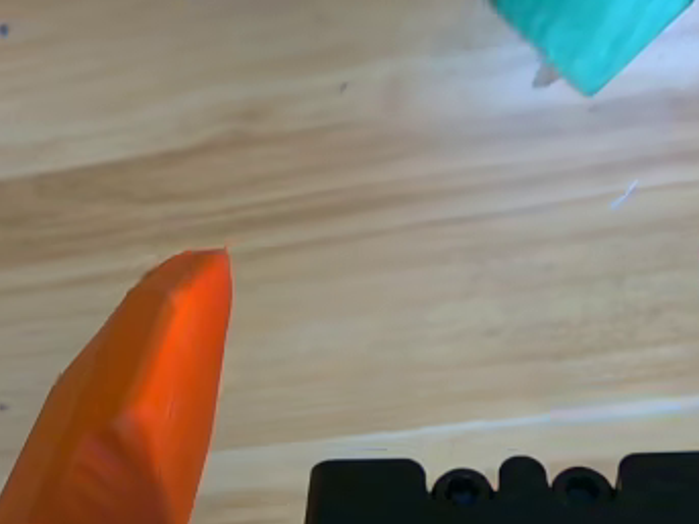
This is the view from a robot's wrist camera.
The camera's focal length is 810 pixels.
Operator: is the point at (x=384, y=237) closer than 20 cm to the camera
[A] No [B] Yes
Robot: A
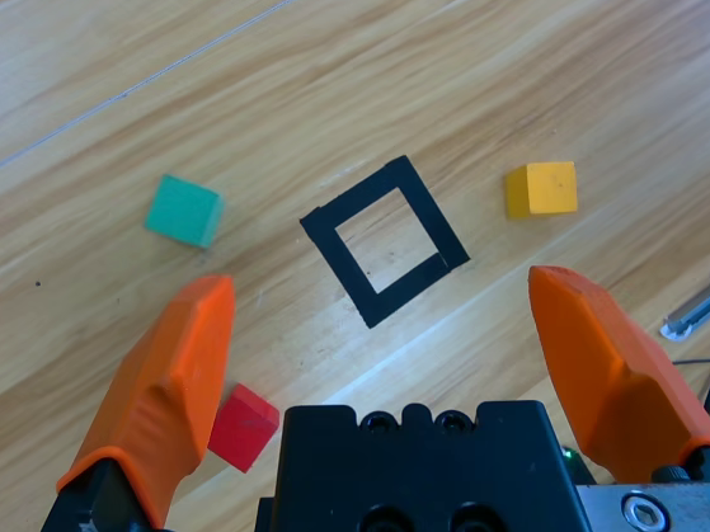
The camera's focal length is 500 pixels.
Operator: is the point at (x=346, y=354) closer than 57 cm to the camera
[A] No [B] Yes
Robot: B
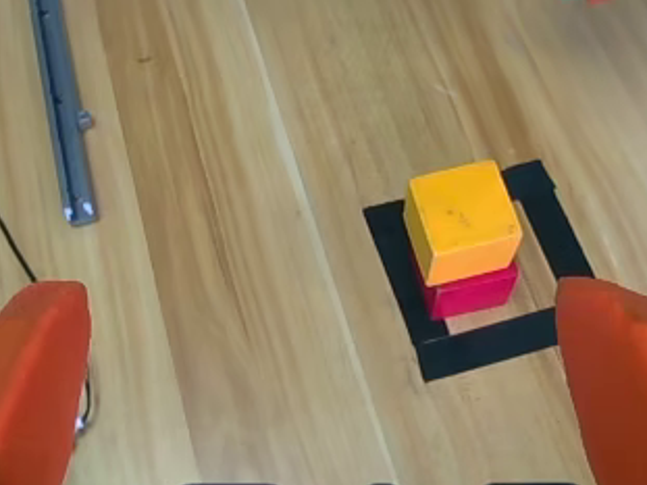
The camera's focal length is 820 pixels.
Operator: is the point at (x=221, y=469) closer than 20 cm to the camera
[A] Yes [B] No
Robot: B
